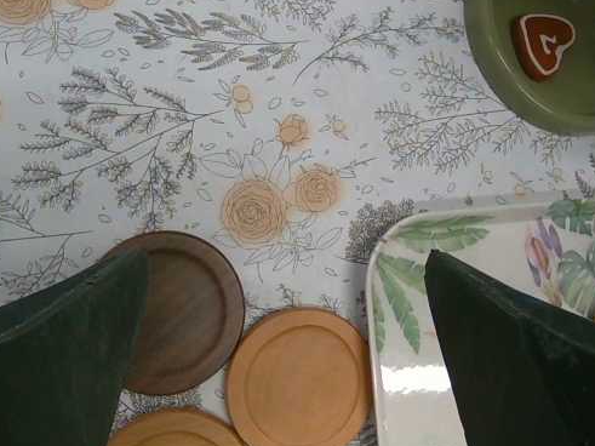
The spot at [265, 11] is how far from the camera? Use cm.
29
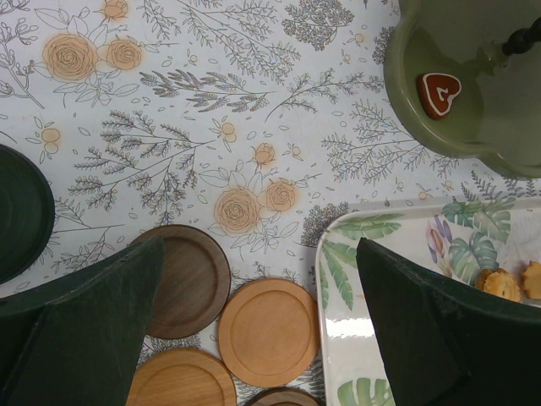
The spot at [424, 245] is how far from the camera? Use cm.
32
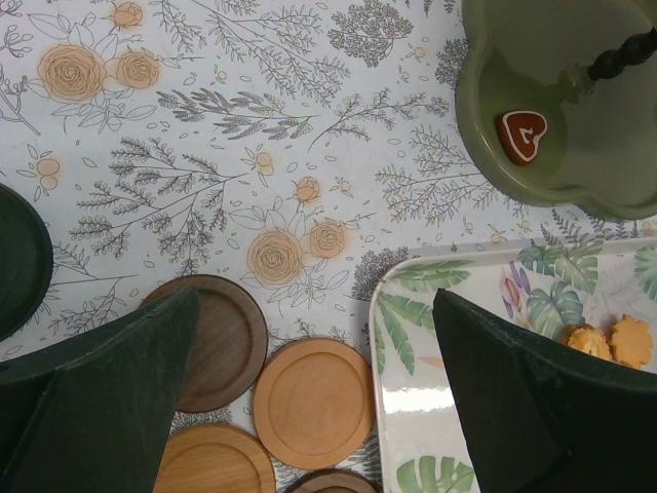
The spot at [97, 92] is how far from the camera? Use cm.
27
